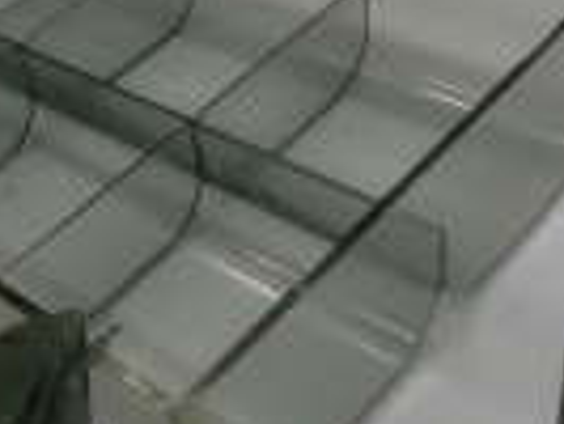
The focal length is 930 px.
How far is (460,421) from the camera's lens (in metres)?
0.17

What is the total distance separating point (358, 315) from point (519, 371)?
0.139 feet

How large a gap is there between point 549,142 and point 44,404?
129 mm

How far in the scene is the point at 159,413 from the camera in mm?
122

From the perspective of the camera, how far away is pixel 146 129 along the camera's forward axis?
20.7 centimetres

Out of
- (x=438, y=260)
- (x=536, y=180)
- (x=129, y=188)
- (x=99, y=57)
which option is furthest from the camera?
(x=99, y=57)

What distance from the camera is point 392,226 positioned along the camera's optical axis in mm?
144

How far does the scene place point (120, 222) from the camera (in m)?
0.20

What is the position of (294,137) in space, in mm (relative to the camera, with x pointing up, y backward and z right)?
(17, -219, 3)

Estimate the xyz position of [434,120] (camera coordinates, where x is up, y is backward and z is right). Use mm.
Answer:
(20, -217, 35)

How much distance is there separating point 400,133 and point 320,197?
0.129ft

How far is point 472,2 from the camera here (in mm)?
206

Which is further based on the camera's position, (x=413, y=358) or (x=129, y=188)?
(x=129, y=188)

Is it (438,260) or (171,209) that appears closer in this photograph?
(438,260)

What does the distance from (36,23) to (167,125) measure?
0.10 meters

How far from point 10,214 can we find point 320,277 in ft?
0.36

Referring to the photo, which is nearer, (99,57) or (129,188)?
(129,188)

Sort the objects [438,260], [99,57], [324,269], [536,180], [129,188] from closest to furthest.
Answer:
1. [324,269]
2. [438,260]
3. [536,180]
4. [129,188]
5. [99,57]

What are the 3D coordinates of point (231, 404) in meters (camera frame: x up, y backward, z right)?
(-0.027, -0.127, -0.007)

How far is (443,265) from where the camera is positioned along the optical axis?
0.542ft

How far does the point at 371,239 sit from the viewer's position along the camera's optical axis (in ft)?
0.46

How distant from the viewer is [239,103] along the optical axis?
20.3 cm
